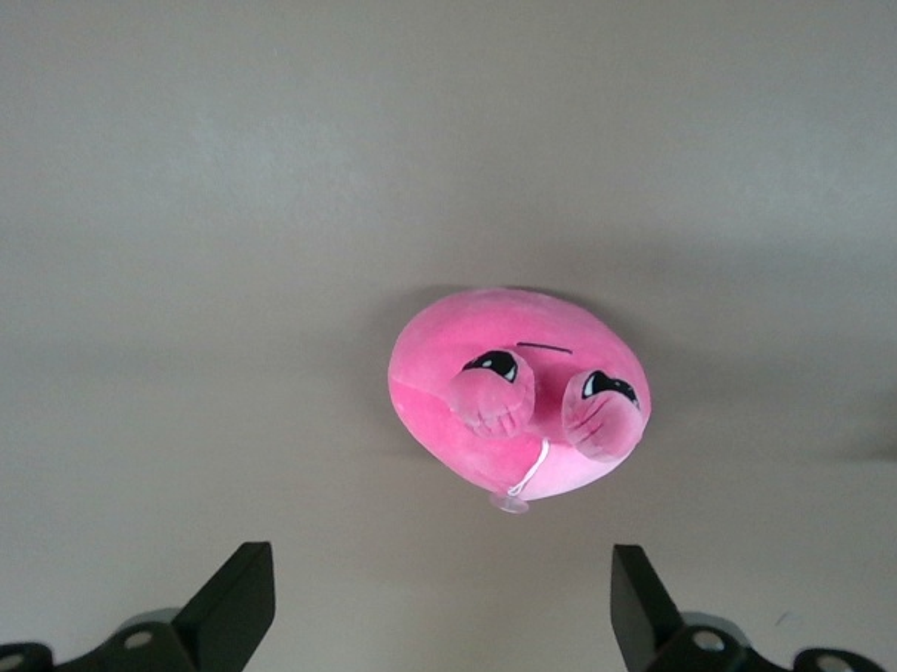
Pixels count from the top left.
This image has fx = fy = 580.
- alignment offset from the tool axis to the pink toy seen at column 514, row 385 (inches): 1.2 right and 1.4 up
- camera range to the pink toy seen at column 514, row 385 (inches): 12.1
